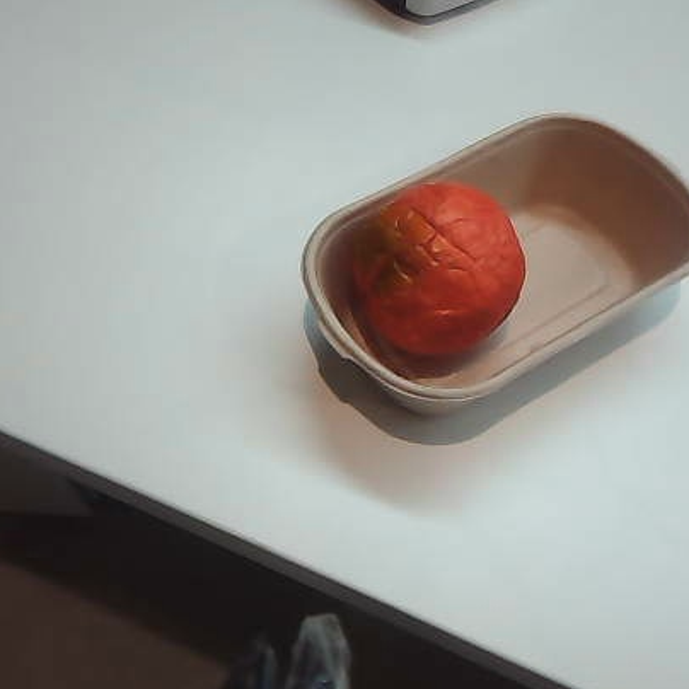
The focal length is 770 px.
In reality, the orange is 3.5 inches wide.
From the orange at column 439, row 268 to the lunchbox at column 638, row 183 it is 5.5 inches.
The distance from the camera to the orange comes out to 12.2 inches.
